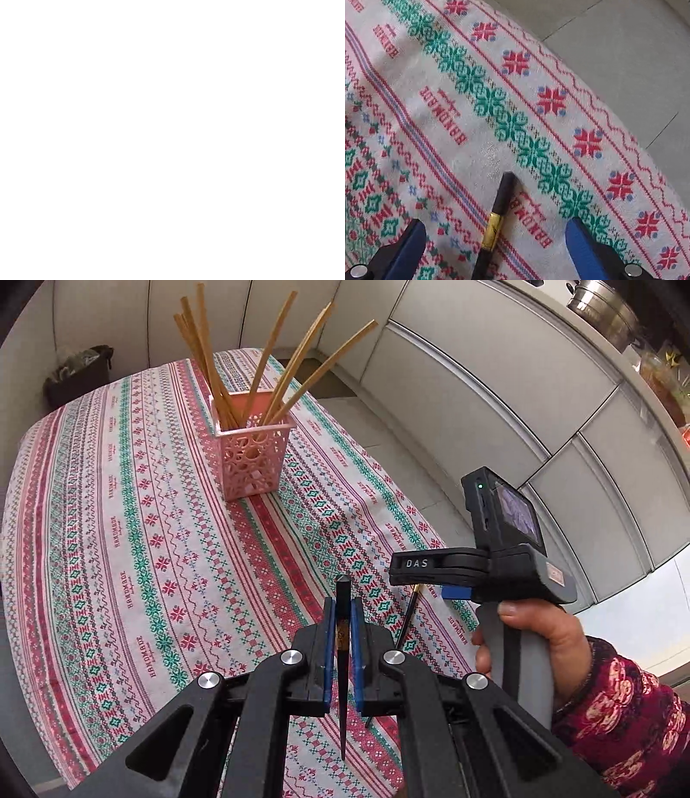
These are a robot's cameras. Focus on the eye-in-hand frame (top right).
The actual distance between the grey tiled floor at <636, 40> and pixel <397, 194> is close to 0.528 metres.
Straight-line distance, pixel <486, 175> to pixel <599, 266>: 0.069 metres.
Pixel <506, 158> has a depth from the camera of 0.119 metres.
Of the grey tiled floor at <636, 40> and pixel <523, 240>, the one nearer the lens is pixel <523, 240>.
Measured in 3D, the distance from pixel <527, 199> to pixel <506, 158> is 0.023 metres.
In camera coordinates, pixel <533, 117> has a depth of 0.121 metres.
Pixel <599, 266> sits 0.081 metres from the camera.
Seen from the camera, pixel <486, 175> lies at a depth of 0.119 metres.
